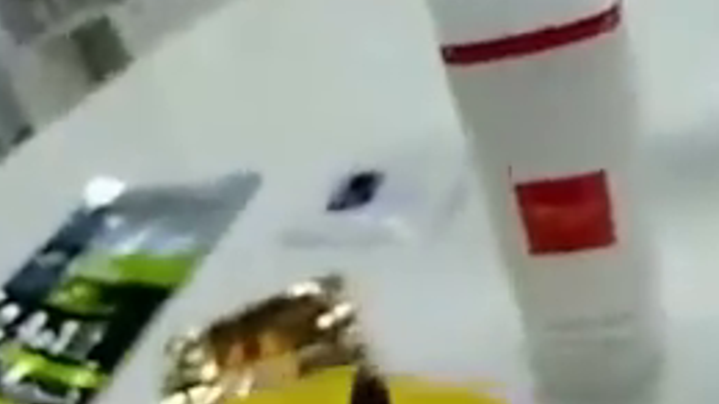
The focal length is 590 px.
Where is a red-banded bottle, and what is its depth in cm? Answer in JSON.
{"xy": [532, 109], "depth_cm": 8.3}
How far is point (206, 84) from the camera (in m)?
0.499
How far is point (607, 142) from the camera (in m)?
0.083
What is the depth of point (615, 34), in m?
0.078
